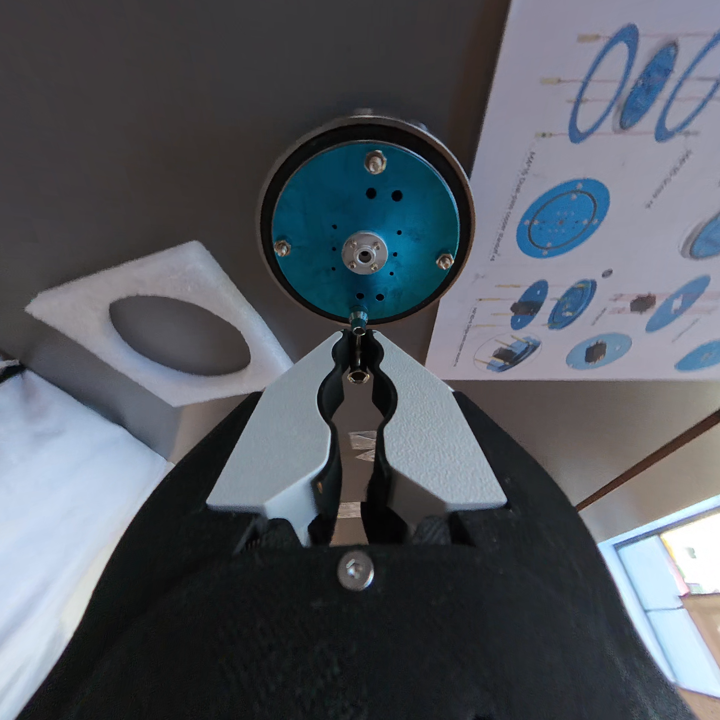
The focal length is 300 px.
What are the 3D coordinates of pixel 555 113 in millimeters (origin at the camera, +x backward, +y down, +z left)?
(-116, -94, -75)

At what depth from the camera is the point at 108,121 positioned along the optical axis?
0.394 feet

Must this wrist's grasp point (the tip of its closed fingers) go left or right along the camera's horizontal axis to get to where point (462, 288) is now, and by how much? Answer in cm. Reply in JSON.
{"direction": "right", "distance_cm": 6.2}

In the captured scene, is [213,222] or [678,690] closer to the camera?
[213,222]

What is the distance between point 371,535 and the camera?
43.4 cm

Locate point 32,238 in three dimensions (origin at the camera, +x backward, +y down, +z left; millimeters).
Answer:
(-158, -64, 171)

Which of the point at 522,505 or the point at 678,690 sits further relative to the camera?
the point at 678,690

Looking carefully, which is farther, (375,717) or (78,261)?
(78,261)

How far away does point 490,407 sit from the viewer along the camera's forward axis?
0.913 feet

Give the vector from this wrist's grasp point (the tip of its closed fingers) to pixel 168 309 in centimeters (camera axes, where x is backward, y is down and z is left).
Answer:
(-4.1, -1.9, 12.1)

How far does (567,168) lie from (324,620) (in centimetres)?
17.5

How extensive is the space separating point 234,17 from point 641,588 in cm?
703.2

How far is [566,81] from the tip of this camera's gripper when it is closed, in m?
0.123

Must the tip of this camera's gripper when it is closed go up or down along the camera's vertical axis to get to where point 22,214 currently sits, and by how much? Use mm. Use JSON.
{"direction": "up", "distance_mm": 58}

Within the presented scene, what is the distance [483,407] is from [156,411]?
1.018 ft

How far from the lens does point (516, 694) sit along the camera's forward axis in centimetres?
3.8

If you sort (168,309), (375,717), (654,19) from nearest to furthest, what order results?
(375,717)
(654,19)
(168,309)

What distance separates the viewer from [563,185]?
0.443 feet

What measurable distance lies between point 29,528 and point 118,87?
0.301m

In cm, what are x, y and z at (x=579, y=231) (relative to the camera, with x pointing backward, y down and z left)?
(-15.1, -6.4, -11.0)

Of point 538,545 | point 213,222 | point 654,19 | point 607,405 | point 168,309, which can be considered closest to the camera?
point 538,545

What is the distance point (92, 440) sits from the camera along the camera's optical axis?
0.275 meters

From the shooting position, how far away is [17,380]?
0.235m

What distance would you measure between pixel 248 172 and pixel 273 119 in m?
0.024

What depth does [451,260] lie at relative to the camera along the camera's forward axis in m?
0.134

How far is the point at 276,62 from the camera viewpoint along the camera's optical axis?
4.20 inches

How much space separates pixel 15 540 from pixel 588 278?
16.65 inches
